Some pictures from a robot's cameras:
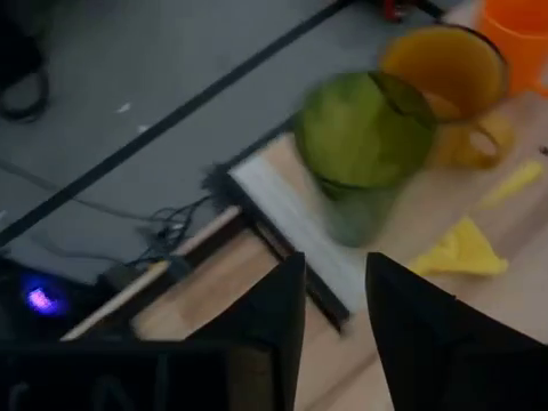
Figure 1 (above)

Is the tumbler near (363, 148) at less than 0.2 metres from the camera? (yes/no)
no
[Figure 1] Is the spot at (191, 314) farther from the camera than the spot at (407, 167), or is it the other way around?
The spot at (191, 314) is the farther one.
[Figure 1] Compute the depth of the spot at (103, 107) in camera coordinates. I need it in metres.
1.856 metres or so.
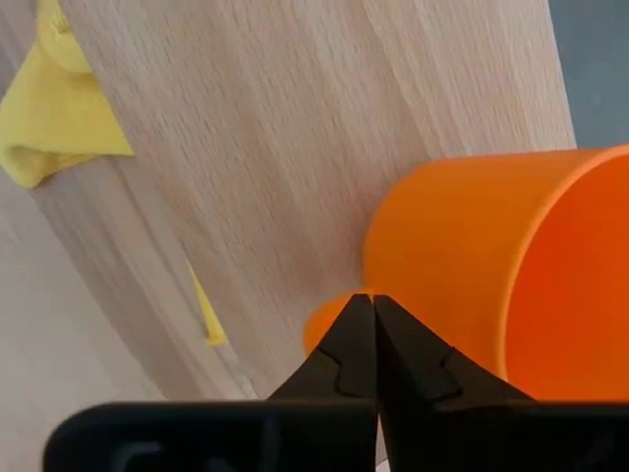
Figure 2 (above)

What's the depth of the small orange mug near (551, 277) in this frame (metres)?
Around 0.166 metres.
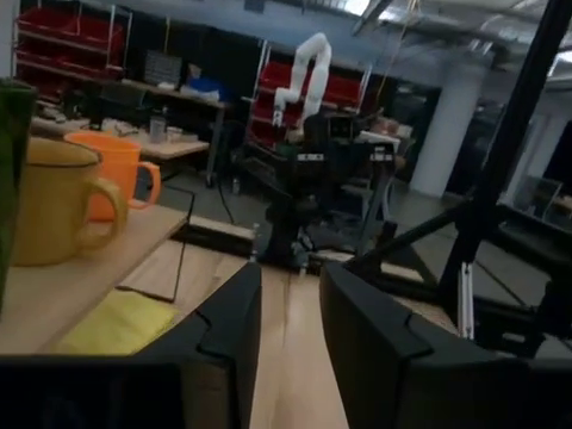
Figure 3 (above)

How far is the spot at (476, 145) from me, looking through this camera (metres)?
About 4.893 metres.
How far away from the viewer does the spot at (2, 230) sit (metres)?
The camera is 0.227 metres from the spot at (2, 230).
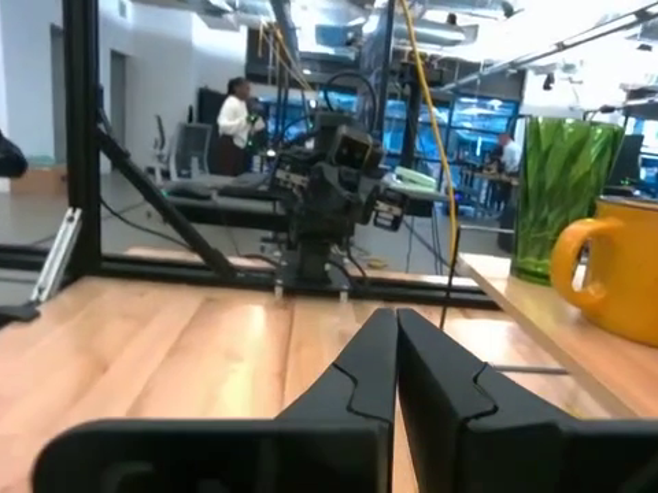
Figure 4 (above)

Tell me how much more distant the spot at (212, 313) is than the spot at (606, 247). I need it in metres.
Looks like 0.314 metres.
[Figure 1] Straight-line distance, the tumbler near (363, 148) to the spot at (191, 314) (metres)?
It's about 0.355 metres.
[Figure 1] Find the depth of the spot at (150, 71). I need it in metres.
About 1.910 metres from the camera.
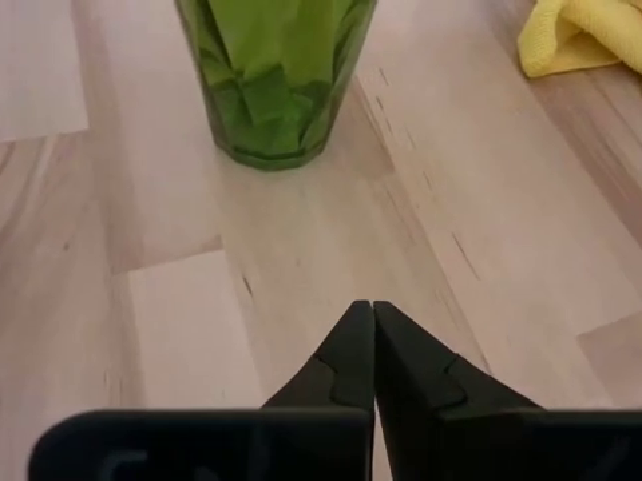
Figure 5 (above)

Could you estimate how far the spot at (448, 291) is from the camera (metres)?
0.195 metres from the camera.
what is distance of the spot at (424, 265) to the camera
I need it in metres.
I'd say 0.200 metres.
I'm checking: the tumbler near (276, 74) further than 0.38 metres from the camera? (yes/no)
no
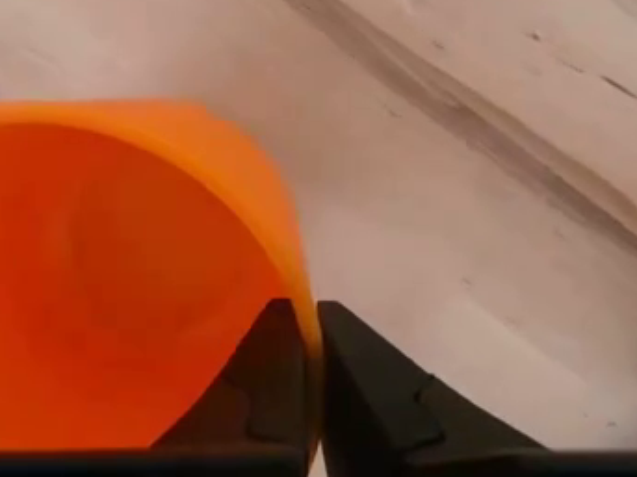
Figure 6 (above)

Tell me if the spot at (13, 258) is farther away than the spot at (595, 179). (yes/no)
no
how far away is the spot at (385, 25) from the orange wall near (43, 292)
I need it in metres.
About 0.119 metres, straight-line.
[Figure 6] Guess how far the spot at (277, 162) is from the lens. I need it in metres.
About 0.182 metres from the camera.
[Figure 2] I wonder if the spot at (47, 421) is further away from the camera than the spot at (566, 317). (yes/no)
yes
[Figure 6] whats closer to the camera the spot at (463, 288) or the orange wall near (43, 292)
The orange wall near (43, 292) is closer.
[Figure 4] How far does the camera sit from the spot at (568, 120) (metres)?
It's roughly 0.406 metres from the lens.
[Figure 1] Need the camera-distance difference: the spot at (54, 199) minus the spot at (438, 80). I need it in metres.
I'd say 1.366 metres.
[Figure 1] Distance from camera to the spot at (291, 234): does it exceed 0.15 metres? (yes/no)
yes
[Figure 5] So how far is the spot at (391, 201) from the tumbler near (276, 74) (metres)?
The distance is about 0.086 metres.
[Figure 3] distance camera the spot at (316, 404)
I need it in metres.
Roughly 0.475 metres.
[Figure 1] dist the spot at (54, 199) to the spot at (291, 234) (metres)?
Around 1.658 metres.
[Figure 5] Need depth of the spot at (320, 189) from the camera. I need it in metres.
The camera is 0.212 metres from the spot at (320, 189).
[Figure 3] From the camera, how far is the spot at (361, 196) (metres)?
I'd say 2.801 metres.
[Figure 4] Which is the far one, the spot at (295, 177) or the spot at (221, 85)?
The spot at (221, 85) is the farther one.
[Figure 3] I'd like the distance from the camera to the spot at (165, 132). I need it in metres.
Approximately 2.248 metres.
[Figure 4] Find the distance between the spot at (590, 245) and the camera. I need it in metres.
It's roughly 0.351 metres from the lens.
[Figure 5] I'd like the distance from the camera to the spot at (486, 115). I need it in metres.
Looks like 0.250 metres.
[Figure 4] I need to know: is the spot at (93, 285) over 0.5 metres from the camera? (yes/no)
yes
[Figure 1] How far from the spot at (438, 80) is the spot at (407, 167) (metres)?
They're about 0.147 metres apart.
